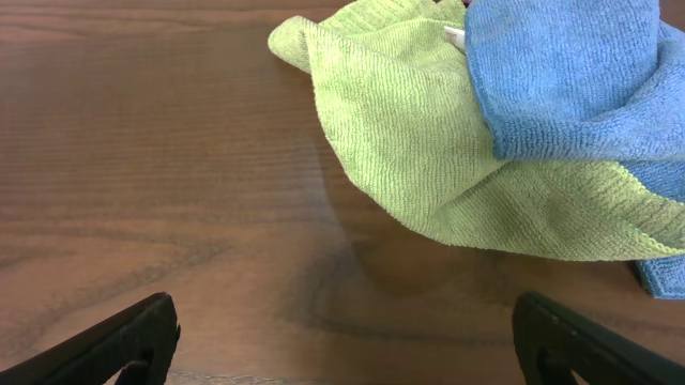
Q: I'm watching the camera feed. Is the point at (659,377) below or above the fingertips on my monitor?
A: Below
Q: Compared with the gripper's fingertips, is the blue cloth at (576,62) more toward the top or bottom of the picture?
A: Top
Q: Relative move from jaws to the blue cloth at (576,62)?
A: Right by 116 mm, up by 58 mm, forward by 109 mm
